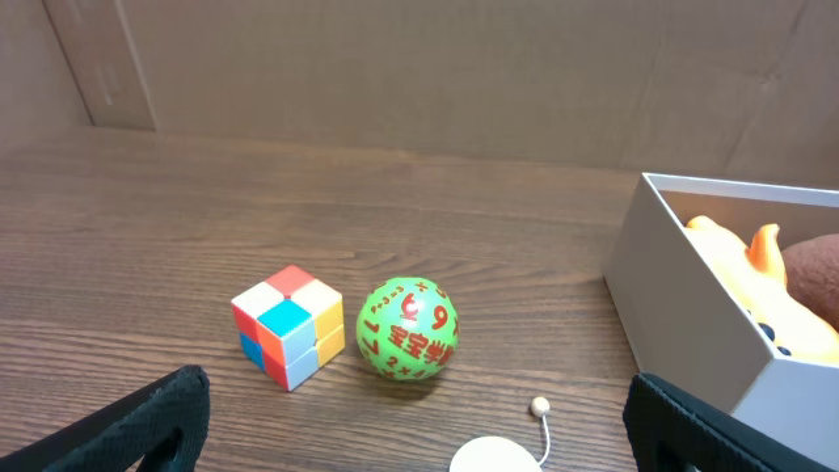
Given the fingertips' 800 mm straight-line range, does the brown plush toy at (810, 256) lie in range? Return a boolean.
true
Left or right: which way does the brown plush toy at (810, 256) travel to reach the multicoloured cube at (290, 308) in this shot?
left
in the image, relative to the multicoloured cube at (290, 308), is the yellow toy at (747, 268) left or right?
right
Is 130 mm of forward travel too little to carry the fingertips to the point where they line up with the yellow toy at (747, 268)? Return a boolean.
true
